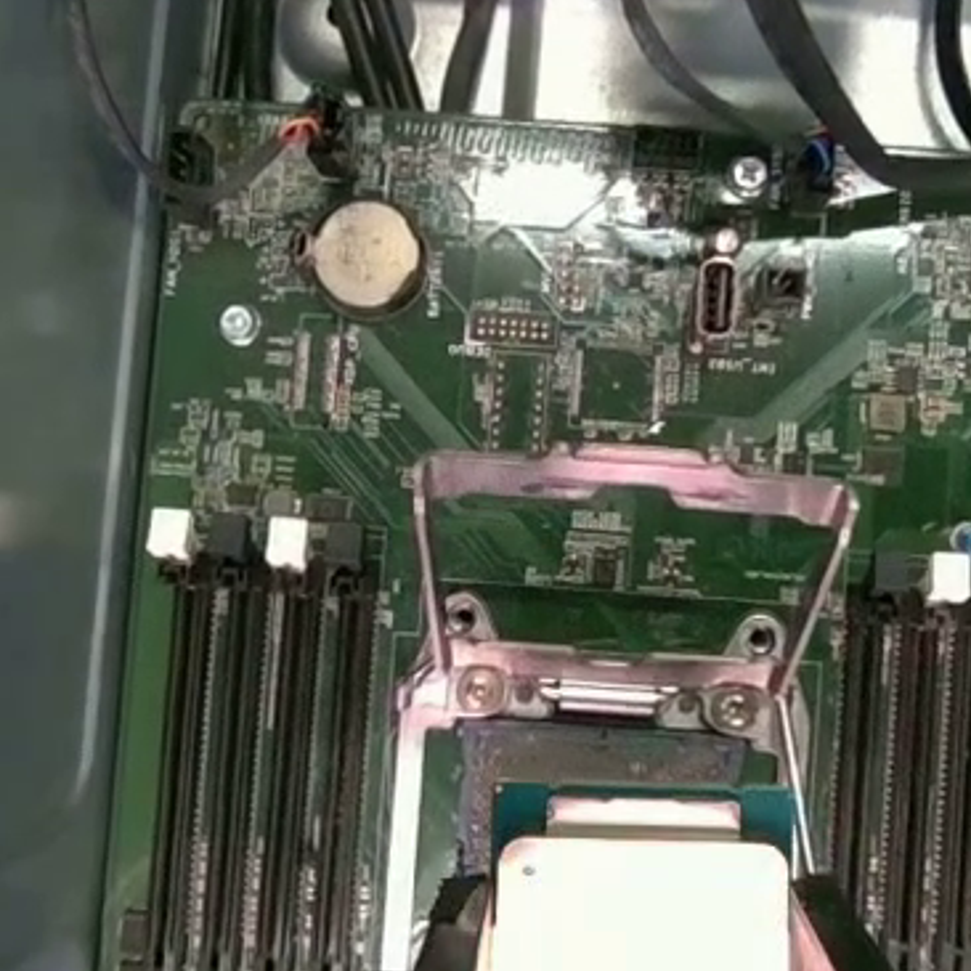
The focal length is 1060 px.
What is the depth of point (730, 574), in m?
0.20
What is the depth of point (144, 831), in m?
0.19
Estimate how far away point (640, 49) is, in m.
0.22
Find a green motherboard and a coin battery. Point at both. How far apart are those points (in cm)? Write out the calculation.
Green motherboard: at (611, 335), depth: about 20.1 cm
Coin battery: at (367, 256), depth: about 19.6 cm
Offset across the image: about 4.8 cm
Depth offset = 20.1 - 19.6 = 0.5 cm
Distance = sqrt(offset across the image^2 + depth offset^2) = sqrt(4.8^2 + 0.5^2) = 4.8 cm
